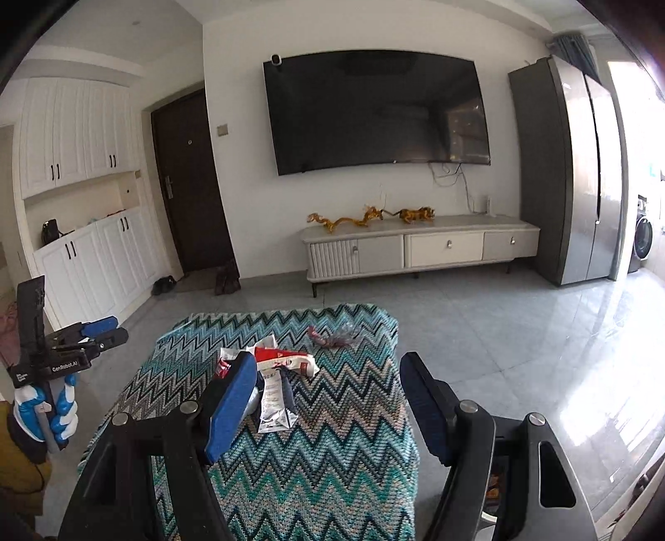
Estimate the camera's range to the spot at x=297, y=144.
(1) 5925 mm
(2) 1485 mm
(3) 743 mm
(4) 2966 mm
(2) 1485 mm
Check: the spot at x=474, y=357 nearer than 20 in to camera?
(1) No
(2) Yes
(1) No
